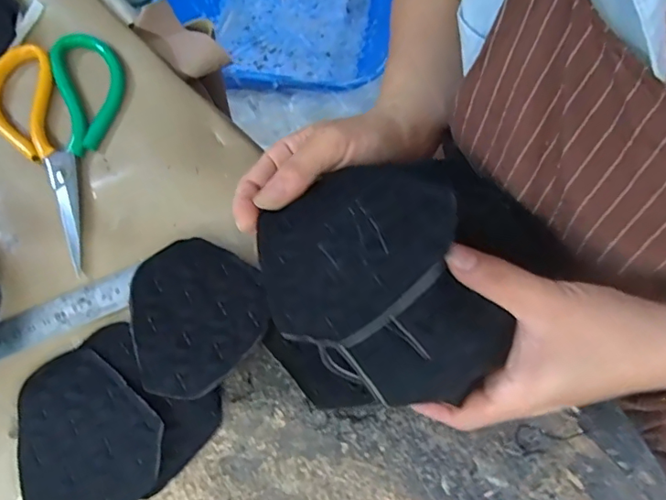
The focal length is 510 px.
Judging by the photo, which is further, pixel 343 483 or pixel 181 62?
pixel 181 62

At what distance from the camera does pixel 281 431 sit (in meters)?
0.32

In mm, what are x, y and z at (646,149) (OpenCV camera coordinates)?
(139, -44, 227)

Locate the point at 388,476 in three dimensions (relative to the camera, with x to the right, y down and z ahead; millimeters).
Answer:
(33, 136, 308)

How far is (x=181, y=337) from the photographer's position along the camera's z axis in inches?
12.66

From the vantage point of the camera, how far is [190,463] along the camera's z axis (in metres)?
0.31

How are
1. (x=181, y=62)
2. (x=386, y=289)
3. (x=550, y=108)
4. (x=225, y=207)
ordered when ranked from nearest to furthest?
(x=386, y=289) < (x=550, y=108) < (x=225, y=207) < (x=181, y=62)

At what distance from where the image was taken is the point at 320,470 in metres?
0.31

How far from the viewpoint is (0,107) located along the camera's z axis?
0.39 m

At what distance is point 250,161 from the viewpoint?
0.39 metres

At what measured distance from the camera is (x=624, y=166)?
24.0 centimetres

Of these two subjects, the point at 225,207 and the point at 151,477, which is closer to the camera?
the point at 151,477

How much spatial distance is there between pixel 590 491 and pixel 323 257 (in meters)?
0.22

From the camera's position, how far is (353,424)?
316 mm

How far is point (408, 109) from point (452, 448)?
21.3cm

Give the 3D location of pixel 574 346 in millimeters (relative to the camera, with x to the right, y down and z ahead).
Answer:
(112, 45, 238)

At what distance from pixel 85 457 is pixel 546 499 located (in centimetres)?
27.5

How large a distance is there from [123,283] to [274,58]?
3.200 feet

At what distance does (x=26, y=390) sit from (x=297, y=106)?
829 millimetres

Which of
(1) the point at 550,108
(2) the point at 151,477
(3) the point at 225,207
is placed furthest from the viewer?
(3) the point at 225,207

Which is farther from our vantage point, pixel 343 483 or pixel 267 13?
pixel 267 13

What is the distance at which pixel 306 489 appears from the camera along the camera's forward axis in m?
0.30

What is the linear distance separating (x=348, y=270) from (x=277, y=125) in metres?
0.91
